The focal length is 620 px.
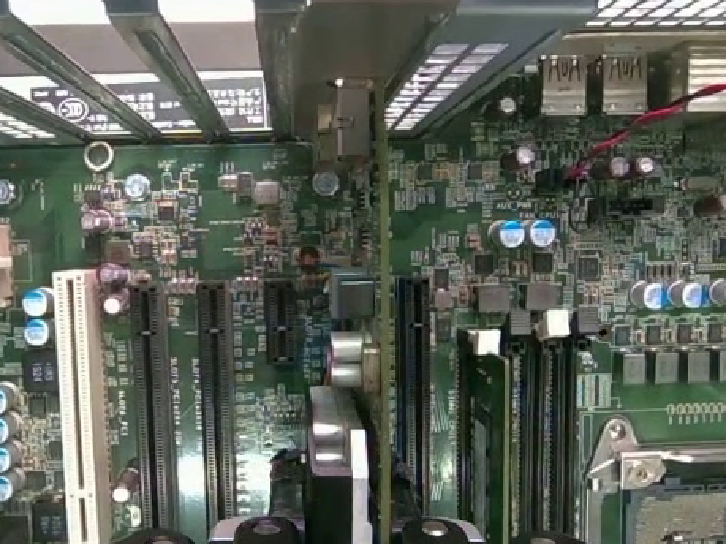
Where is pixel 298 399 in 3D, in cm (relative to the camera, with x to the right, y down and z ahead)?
(-2.1, 4.0, 19.5)

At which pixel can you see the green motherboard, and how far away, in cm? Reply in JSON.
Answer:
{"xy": [230, 215], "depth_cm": 19.0}

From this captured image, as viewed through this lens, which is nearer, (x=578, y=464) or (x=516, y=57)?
(x=516, y=57)

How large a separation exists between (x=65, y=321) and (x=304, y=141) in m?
0.089

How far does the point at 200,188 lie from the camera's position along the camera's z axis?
189mm

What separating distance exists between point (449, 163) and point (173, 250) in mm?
90

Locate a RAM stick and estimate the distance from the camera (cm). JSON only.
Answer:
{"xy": [484, 438], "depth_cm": 18.7}

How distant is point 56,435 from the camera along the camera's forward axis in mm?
186

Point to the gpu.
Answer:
(340,454)

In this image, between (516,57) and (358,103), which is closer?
(516,57)

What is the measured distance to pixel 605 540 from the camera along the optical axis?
0.207m

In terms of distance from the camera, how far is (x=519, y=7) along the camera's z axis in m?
0.088

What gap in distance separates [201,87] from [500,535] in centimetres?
15.7

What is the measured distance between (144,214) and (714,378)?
188 mm

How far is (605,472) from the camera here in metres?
0.207

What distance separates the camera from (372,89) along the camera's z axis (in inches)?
5.18

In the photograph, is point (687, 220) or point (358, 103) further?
point (687, 220)

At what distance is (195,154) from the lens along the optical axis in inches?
7.39

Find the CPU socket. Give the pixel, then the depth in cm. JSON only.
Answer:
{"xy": [704, 517], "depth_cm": 21.0}

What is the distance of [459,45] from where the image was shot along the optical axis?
10.4cm

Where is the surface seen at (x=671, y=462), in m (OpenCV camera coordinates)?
(0.100, 0.062, 0.208)
